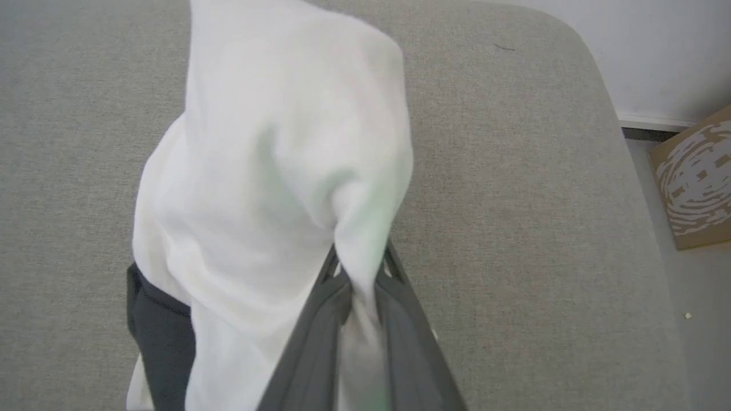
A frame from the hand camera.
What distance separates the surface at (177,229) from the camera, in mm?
118 mm, roughly.

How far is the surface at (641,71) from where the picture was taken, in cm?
Its depth is about 48.3 cm.

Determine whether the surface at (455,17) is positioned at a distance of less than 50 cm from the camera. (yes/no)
yes

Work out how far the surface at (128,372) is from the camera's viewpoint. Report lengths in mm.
Around 152 mm.

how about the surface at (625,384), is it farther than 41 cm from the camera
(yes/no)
no

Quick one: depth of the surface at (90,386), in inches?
Looks like 5.9 in.

